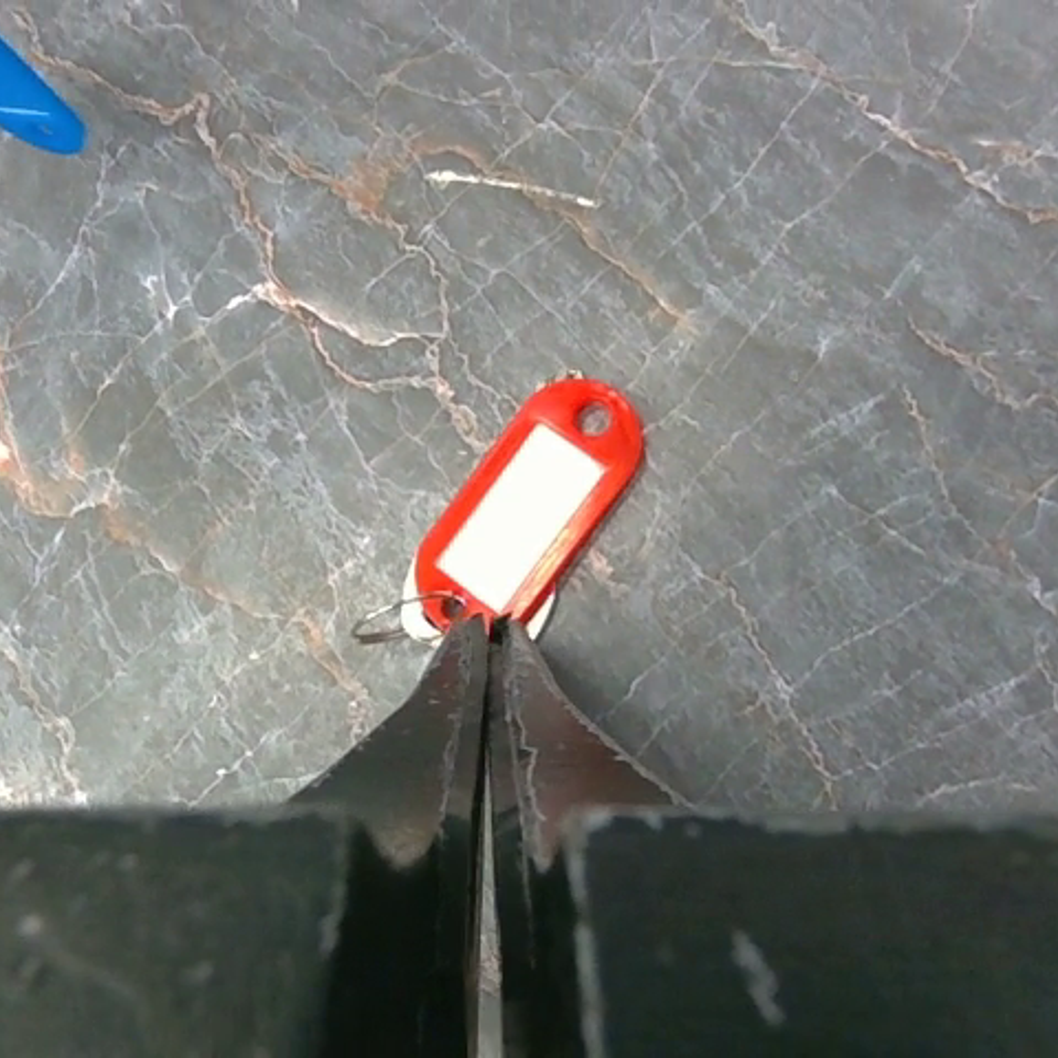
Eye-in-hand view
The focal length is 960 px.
need width of the red tag
(in cm) 2.2
Sanity check: how long is the red tag really? (in cm) 4.9
